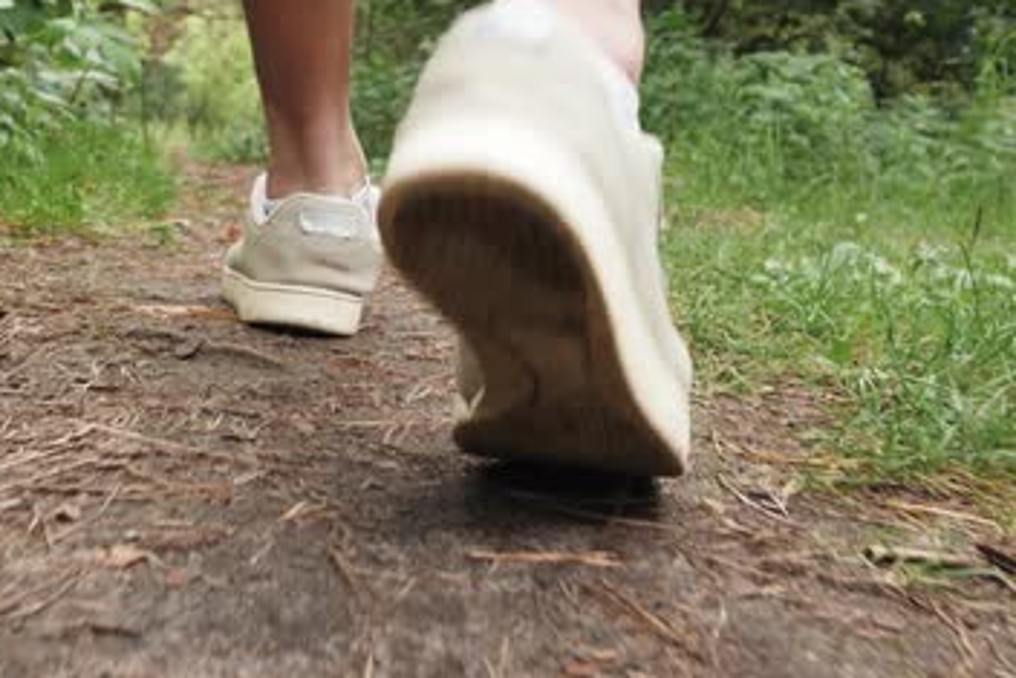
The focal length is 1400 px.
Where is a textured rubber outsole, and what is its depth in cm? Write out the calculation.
Pixel: (526, 324)
Opposite edges: (422, 171), (642, 474)
Span in the image = √((642 − 422)² + (474 − 171)²) = 374 px
True span ≈ 17.3 cm
Depth = focal length × true span / span in the image = 1400 × 17.3 / 374 = 64.8 cm
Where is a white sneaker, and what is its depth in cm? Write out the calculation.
Pixel: (541, 243)
Opposite edges: (477, 12), (604, 468)
Span in the image = √((604 − 477)² + (468 − 12)²) = 473 px
True span ≈ 22.0 cm
Depth = focal length × true span / span in the image = 1400 × 22.0 / 473 = 65.1 cm
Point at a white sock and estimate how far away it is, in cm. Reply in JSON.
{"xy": [541, 24], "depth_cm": 68.5}
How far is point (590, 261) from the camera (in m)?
0.62
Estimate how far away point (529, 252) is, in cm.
62.3
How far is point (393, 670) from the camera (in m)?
0.62
